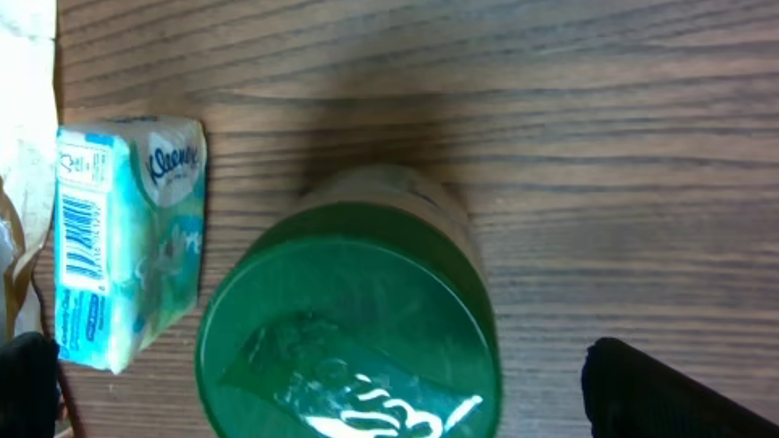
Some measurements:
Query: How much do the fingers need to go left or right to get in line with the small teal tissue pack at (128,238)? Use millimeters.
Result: Maybe 59 millimeters to the left.
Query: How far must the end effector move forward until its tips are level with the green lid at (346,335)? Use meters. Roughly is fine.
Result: 0.01 meters.
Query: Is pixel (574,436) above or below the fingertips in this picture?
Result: Pixel (574,436) appears below the fingertips in the picture.
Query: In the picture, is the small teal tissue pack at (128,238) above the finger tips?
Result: Yes.
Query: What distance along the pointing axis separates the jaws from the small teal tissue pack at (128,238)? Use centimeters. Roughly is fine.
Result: About 6 centimeters.
